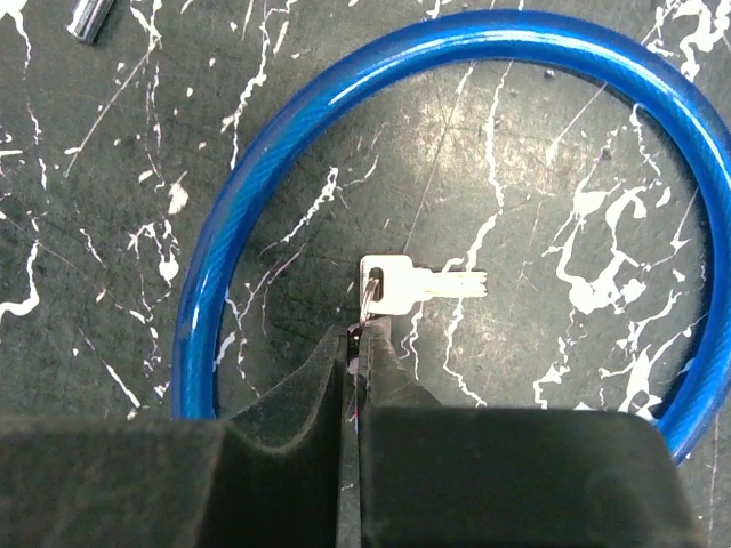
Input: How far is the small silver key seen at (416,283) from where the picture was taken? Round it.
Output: 0.16 m
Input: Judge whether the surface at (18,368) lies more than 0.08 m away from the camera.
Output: yes
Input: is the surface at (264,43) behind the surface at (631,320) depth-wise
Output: no
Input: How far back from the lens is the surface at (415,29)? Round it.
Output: 0.13 m
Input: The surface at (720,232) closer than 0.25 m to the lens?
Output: yes
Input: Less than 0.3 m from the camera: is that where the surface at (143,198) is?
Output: yes
